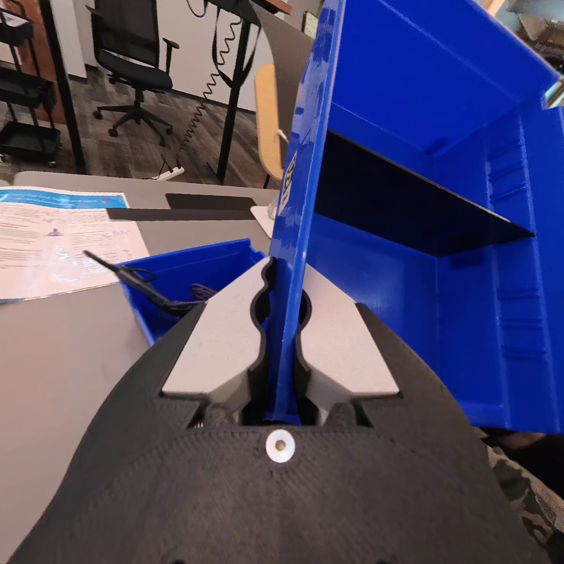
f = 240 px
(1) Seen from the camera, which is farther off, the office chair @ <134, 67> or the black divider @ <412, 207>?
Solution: The office chair
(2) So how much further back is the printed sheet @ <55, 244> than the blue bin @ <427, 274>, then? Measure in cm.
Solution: Approximately 16.3 cm
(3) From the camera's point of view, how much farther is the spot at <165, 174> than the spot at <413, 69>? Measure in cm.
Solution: Approximately 136.8 cm
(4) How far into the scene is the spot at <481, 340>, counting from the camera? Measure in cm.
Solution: Approximately 20.4 cm
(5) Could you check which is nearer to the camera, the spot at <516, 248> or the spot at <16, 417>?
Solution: The spot at <516, 248>
